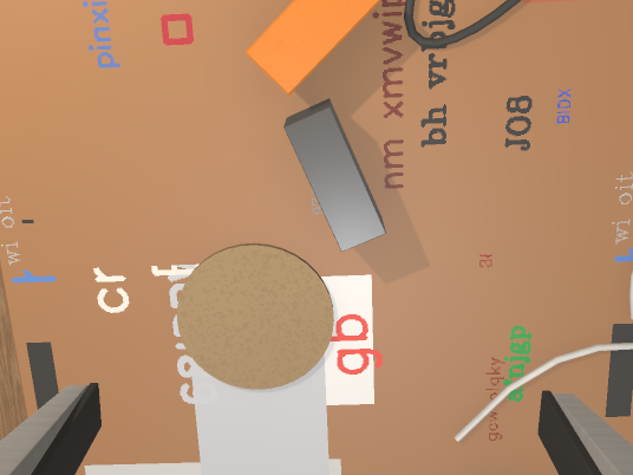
[request] What distance along the pointing axis separates the jaws from the block at (x=334, y=175)?
[reply] About 27.9 cm
[request] What lateral correction lines the TCP up with the block at (x=334, y=175)?
[reply] Right: 0.8 cm
[request] I'd like to know the vertical offset, gripper frame, from my fingers' line to the block at (x=313, y=24).
[reply] Up: 6.9 cm
[request] I need to line up with the block at (x=313, y=24). How far sideways?
[reply] Left: 0.5 cm
[request] How far are the fingers' ends from the coaster at (x=255, y=316)?
[reply] About 33.7 cm
[request] Align with the spot at pixel (x=431, y=56): left or right?
[reply] Right
[request] Tell me how much farther the gripper must advance to line up with the block at (x=313, y=24).
[reply] About 27.7 cm
